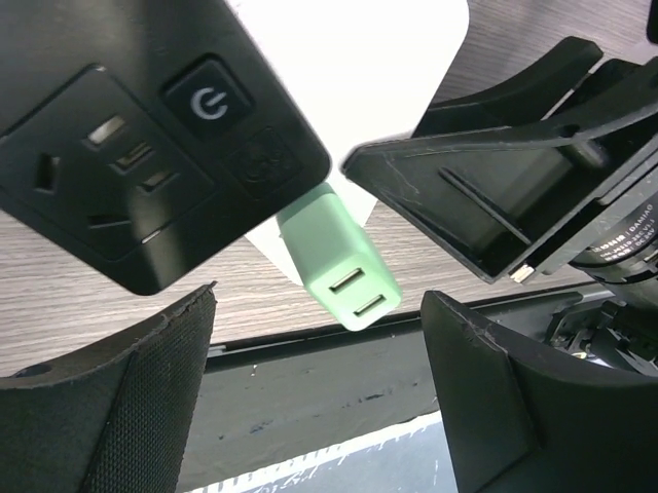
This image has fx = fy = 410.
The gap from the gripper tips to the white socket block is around 8 cm.
